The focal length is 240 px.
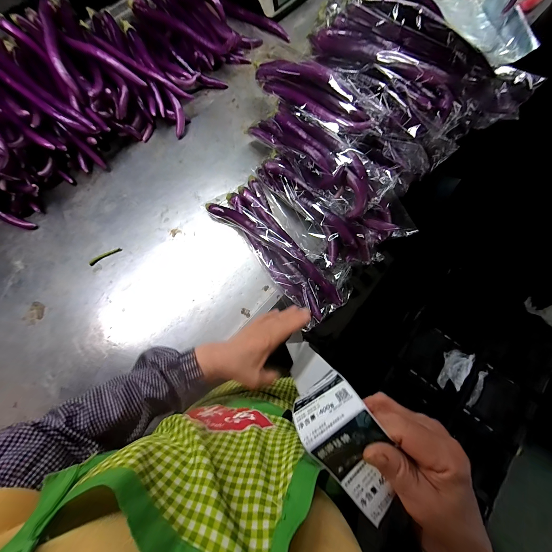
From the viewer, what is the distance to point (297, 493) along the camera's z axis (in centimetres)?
18.0

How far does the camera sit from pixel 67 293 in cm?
57.0

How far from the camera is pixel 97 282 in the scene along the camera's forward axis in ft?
1.889

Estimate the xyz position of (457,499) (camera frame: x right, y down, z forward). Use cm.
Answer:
(13.5, 16.7, 17.9)

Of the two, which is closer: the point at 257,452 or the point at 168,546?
the point at 168,546

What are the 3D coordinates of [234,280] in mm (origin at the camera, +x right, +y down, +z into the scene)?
(-99, 11, 574)

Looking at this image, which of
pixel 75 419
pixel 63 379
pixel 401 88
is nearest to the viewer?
pixel 75 419

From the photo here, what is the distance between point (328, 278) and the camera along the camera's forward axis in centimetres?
54.9

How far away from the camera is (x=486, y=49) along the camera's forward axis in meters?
0.773

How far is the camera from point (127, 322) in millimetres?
558

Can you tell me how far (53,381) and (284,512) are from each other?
0.610m

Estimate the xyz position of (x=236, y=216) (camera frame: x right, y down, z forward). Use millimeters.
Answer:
(-93, -141, 563)

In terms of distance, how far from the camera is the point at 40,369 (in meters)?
0.529

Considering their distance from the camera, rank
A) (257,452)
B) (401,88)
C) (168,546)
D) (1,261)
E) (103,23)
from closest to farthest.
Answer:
(168,546), (257,452), (401,88), (1,261), (103,23)

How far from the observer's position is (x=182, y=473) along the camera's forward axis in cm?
20.3

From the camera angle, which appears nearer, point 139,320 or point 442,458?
point 442,458

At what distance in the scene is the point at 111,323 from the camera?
0.552 meters

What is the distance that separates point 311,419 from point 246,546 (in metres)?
0.090

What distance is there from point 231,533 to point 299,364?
0.950 feet

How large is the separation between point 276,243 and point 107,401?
39.9 centimetres

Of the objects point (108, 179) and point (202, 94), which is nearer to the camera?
point (108, 179)

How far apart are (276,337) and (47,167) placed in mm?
755

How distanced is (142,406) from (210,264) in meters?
0.342
